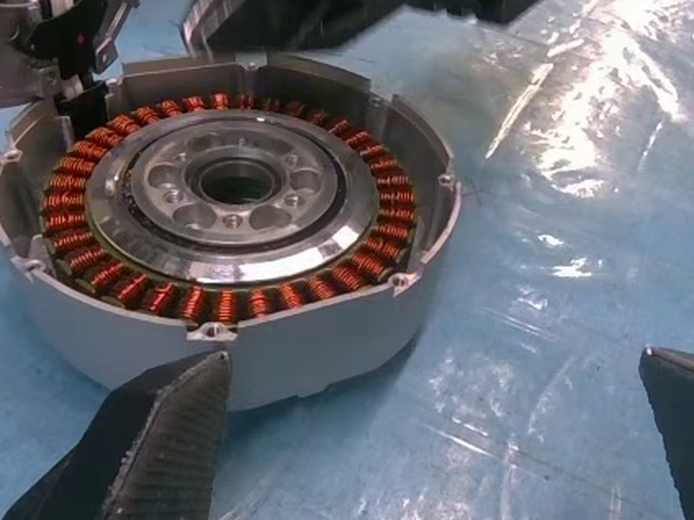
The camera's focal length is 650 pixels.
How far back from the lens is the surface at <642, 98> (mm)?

245 millimetres.

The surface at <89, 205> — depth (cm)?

12.9 centimetres.

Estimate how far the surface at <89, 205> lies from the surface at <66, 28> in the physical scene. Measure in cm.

3.9 centimetres.

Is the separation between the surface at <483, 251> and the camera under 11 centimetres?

Nope.

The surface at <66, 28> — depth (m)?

0.138 metres.

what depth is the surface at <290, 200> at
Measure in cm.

13.6 centimetres.

